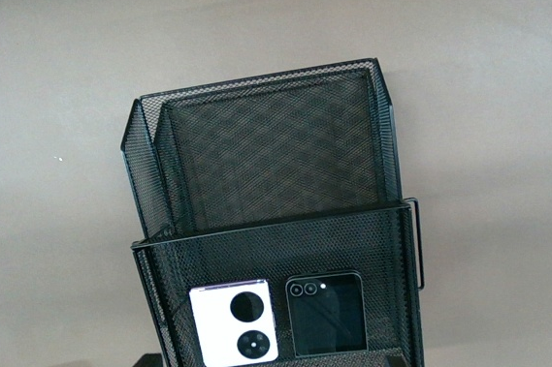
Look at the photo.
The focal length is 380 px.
**As pictured, are the gripper fingers to the left or the right of the lilac-white phone located at (234, 323)?**
right

**Should a helper move the black flip phone located at (326, 316) left or right, as seen here, to put it in line with the gripper?**
left

